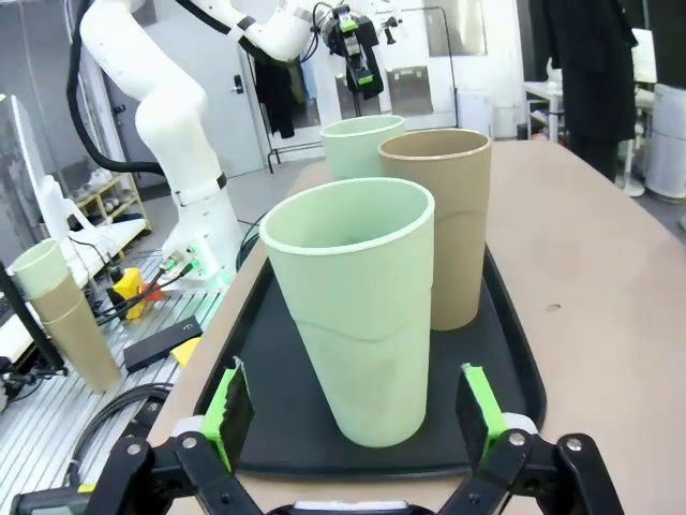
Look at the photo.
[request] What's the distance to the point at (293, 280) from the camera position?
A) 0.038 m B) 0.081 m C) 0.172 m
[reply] C) 0.172 m
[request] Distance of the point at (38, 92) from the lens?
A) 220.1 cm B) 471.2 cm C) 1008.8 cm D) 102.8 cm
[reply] A) 220.1 cm
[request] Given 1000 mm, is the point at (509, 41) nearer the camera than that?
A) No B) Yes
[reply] A) No
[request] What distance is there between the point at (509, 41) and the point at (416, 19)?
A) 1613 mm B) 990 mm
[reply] B) 990 mm
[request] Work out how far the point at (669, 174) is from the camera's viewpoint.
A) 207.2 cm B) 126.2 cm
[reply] A) 207.2 cm
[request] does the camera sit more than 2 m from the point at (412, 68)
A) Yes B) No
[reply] A) Yes
